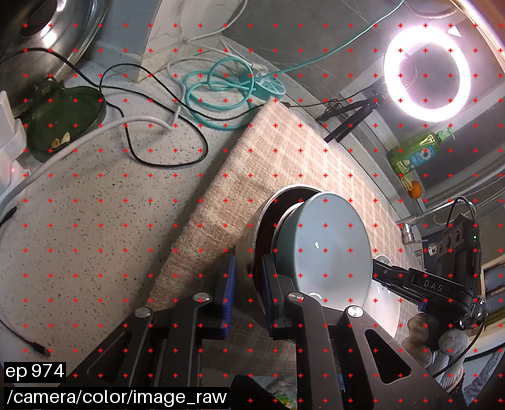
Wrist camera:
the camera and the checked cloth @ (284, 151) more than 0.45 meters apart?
no
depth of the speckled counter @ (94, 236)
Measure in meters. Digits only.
0.149
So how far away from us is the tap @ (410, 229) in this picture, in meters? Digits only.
0.473
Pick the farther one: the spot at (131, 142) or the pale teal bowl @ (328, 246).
spot at (131, 142)
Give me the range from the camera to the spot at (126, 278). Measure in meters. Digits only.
0.153
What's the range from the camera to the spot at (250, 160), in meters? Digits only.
0.246
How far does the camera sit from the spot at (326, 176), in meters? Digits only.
0.334
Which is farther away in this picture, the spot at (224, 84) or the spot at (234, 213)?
spot at (224, 84)
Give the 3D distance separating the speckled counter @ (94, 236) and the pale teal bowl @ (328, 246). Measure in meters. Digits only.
0.220
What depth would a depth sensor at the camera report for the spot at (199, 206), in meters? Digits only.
0.186
